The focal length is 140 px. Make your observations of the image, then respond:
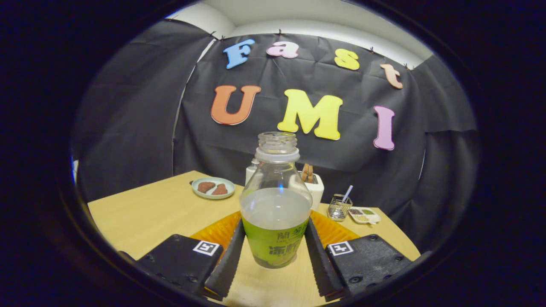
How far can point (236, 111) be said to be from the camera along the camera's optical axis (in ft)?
2.457

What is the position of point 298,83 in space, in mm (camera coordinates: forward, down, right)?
(706, -498, 131)

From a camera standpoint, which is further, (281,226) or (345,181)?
(345,181)

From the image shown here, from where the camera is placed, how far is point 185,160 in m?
0.802

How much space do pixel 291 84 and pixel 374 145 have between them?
635 millimetres

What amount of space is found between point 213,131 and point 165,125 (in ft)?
1.348

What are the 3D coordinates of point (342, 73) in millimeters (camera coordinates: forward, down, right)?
(656, -622, 430)

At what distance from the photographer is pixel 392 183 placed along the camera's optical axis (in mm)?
624

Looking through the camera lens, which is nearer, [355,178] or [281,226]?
[281,226]

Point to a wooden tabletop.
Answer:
(149, 213)

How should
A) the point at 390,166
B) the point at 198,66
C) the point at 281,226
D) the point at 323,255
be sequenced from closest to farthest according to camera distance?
the point at 323,255 → the point at 281,226 → the point at 390,166 → the point at 198,66

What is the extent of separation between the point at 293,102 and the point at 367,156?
555 millimetres

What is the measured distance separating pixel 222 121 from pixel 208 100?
22.3 cm

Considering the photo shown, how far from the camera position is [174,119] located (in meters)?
0.757

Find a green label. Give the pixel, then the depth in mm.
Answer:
[271, 241], 93 mm

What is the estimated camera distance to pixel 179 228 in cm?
27.1

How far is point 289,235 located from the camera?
93 millimetres

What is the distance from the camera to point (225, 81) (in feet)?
2.482

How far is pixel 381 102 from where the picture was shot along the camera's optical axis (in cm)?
61.0
